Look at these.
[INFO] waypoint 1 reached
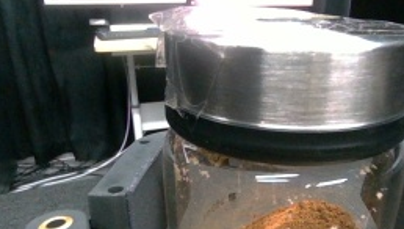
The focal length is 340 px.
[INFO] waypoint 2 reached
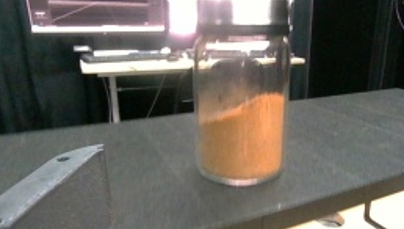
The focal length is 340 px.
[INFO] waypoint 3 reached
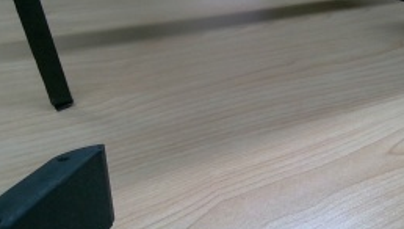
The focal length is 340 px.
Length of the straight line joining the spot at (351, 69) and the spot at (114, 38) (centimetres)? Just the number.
18.7
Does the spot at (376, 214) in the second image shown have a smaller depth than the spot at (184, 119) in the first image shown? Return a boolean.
False
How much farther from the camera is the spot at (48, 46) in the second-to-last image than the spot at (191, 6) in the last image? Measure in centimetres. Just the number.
164.0
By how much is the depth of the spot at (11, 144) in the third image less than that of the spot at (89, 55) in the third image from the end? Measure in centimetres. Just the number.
177.6
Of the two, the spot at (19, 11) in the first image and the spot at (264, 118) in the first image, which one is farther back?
spot at (19, 11) in the first image
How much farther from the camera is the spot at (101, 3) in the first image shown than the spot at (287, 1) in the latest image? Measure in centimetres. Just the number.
152.9
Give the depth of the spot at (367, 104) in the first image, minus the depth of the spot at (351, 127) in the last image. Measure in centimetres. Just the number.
-12.0
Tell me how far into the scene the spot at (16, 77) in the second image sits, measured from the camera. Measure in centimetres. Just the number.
200.5
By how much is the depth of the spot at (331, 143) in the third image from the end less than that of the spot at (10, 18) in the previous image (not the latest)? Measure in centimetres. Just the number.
193.7
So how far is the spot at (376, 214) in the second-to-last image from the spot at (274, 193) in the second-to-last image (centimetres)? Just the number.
32.3
